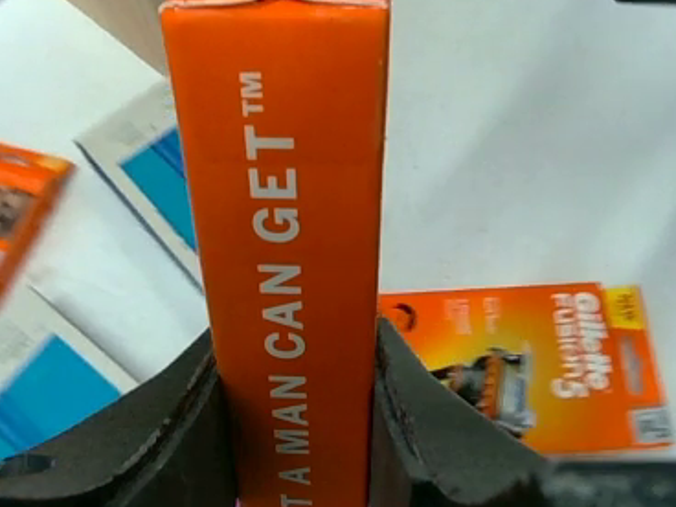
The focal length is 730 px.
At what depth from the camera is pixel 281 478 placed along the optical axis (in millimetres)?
127

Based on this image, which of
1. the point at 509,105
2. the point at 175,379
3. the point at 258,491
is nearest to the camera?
the point at 175,379

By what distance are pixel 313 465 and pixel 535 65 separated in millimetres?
488

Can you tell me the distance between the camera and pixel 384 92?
0.084m

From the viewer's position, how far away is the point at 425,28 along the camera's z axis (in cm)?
57.7

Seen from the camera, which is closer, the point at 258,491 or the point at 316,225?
the point at 316,225

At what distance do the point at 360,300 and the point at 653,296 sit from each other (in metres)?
0.403

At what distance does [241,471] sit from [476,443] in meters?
0.056

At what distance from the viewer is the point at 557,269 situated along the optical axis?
46.9 cm

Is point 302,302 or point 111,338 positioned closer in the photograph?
point 302,302

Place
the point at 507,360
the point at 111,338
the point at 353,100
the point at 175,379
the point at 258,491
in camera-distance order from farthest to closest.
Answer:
1. the point at 111,338
2. the point at 507,360
3. the point at 258,491
4. the point at 175,379
5. the point at 353,100

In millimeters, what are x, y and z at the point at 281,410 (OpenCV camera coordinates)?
(-9, 25, 116)

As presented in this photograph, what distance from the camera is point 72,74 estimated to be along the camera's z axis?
0.586 metres

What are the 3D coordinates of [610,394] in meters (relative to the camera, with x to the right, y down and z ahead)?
(0.153, 0.079, 0.405)

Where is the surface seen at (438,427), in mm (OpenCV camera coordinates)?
(12, 21, 88)

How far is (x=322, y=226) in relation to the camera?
0.309 feet

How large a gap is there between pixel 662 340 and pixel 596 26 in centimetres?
26.2

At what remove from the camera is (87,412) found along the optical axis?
1.361 feet

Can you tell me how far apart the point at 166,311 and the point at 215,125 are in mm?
408

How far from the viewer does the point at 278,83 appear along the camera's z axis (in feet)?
0.270

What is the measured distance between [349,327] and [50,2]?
62.8 centimetres

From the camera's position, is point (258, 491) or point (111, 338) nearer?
point (258, 491)

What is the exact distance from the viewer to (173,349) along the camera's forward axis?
465 mm
